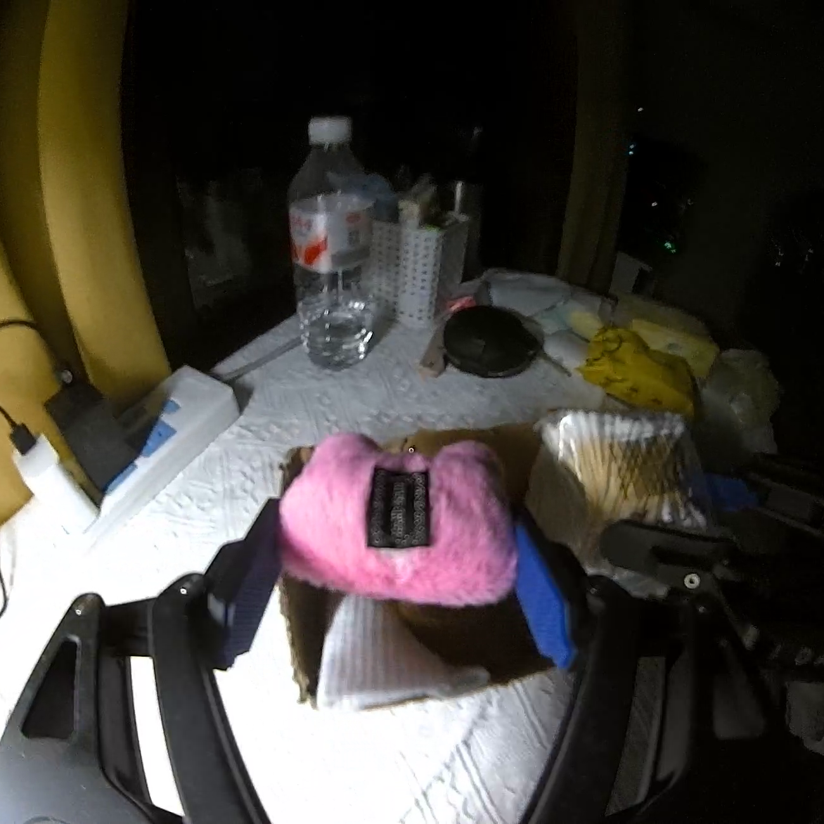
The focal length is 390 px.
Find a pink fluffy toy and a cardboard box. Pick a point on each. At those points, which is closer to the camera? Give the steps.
Pink fluffy toy: pixel (414, 527), depth ≈ 9.5 cm
Cardboard box: pixel (491, 636), depth ≈ 18.7 cm
Comparison: 9.5 < 18.7
Closer: pink fluffy toy
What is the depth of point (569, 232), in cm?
68.3
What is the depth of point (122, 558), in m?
0.20
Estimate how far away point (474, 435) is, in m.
0.21
